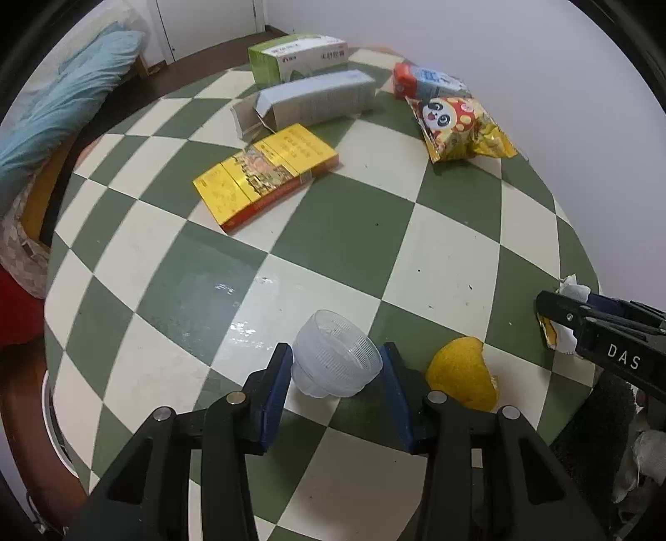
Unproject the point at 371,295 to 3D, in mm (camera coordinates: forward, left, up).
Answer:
(145, -21, -7)

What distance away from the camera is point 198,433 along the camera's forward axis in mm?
61

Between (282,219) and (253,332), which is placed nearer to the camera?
(253,332)

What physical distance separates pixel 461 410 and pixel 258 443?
0.062 m

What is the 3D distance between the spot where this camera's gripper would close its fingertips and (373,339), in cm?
2.2

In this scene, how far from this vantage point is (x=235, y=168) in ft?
0.523

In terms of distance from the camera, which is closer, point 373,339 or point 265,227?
point 373,339

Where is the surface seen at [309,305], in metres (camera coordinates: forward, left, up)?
(0.142, 0.015, -0.013)

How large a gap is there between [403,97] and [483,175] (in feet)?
0.402

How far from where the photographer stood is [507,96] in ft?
1.140

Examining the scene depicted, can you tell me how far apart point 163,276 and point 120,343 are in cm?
5.9

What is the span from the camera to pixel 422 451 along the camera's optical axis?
0.062 meters

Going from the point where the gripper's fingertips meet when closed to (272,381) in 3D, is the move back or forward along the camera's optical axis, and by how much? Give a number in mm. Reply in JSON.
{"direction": "back", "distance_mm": 47}

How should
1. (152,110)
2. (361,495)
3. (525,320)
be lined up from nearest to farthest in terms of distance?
(361,495) → (525,320) → (152,110)

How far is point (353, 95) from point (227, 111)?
131mm

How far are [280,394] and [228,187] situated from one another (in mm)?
135

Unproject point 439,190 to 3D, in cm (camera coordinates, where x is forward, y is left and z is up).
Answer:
(17.4, -7.9, 7.0)

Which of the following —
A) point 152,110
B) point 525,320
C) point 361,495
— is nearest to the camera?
point 361,495

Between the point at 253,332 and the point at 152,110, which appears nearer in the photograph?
the point at 253,332

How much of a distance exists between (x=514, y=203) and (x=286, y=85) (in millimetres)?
224

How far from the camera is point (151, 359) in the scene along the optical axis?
12.5cm

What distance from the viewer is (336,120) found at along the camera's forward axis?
7.82 inches

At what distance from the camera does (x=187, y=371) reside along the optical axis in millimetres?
125

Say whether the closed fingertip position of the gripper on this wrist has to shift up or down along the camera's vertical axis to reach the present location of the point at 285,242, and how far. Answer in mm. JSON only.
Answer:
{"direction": "up", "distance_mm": 60}

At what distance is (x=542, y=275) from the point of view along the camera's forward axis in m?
0.155

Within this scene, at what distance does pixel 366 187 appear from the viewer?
0.562 feet

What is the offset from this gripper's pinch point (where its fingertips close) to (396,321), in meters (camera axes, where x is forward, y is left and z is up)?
(0.010, -0.035, 0.013)
